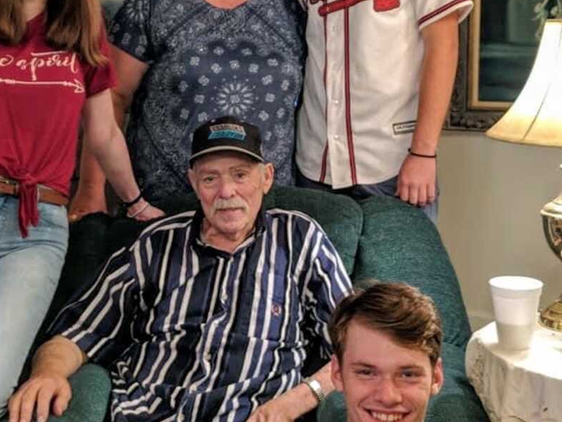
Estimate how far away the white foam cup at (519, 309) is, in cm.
194.8
